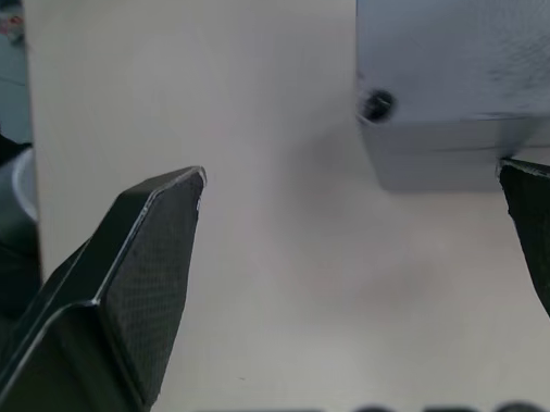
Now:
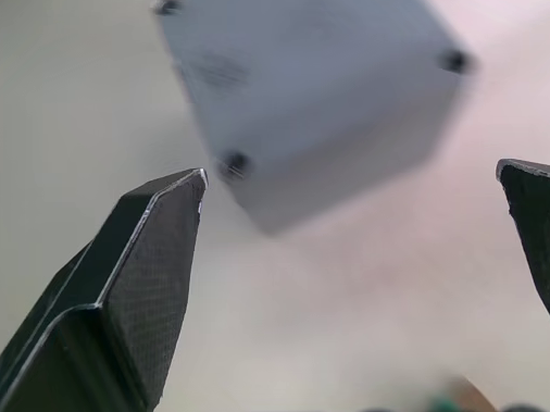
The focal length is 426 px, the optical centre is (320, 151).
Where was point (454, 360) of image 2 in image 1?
out of view
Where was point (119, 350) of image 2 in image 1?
on the gripper
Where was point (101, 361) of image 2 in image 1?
on the gripper
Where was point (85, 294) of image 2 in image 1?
on the gripper
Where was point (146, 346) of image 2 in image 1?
on the gripper
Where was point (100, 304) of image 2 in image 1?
on the gripper
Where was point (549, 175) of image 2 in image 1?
on the gripper
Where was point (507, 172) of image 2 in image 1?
on the gripper
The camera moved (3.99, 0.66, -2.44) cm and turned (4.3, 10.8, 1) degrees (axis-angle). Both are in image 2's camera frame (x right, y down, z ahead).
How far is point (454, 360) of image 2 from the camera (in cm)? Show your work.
Match in image 1: out of view, so can't triangulate
Depth ≈ 13.7 cm
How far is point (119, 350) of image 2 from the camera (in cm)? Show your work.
Match in image 1: it moves with the camera, so can't triangulate
Depth ≈ 6.0 cm
